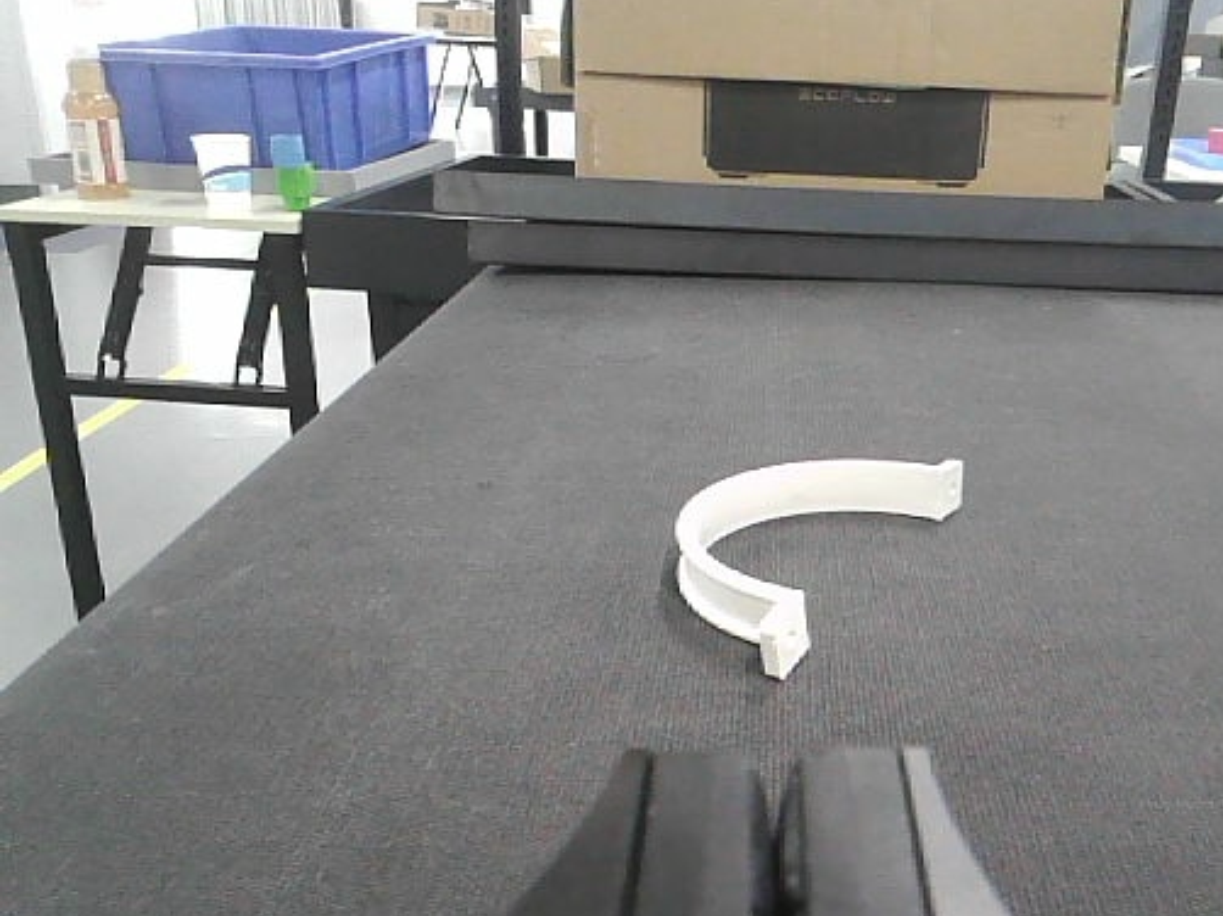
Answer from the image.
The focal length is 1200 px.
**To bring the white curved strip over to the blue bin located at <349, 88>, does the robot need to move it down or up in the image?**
up

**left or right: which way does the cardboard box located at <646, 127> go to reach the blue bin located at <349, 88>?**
left

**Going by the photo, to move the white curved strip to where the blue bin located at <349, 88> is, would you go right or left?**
left

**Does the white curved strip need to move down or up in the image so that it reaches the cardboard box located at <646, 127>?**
up

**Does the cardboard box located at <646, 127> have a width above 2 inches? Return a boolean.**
true

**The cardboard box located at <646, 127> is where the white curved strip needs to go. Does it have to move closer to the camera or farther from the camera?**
farther

